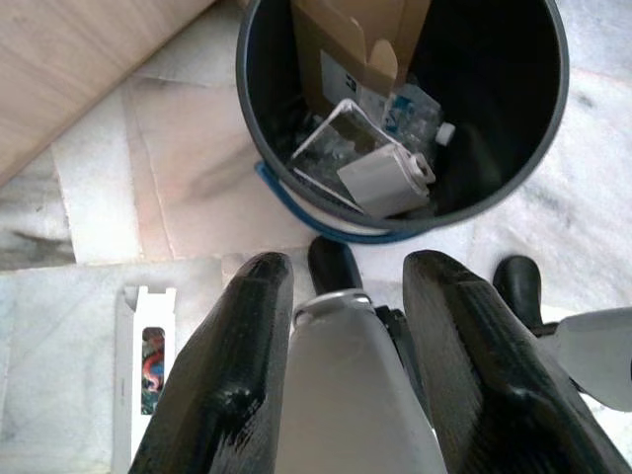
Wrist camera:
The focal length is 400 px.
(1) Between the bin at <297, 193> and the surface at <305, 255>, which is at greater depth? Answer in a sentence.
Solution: That's the surface at <305, 255>.
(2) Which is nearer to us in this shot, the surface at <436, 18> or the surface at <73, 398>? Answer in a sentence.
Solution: I'd say the surface at <436, 18>.
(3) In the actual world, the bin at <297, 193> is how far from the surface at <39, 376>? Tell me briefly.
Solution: roughly 53.3cm
